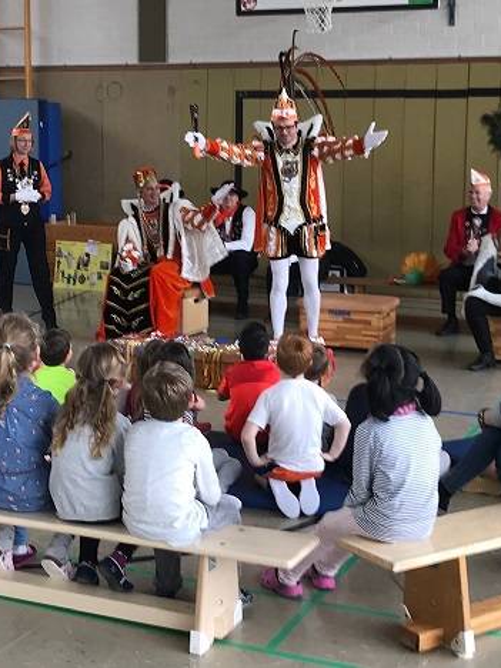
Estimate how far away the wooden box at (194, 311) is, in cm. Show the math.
Edges: (194, 287), (194, 335)
Actual span ≈ 30.9 cm
Span in pixels = 335 − 287 = 48 px
Focal length ≈ 1200 px
Distance = focal length × actual span / span in pixels = 1200 × 30.9 / 48 = 772.5 cm
